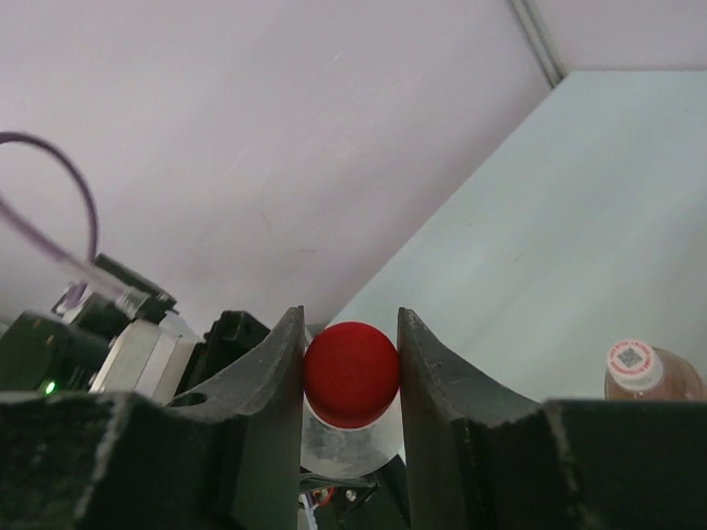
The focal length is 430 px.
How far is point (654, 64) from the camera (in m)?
0.682
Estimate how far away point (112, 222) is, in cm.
70.4
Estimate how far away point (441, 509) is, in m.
0.077
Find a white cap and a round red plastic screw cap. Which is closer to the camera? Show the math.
White cap: pixel (634, 364), depth ≈ 27.7 cm
Round red plastic screw cap: pixel (351, 367), depth ≈ 12.9 cm
Comparison: 12.9 < 27.7
Answer: round red plastic screw cap
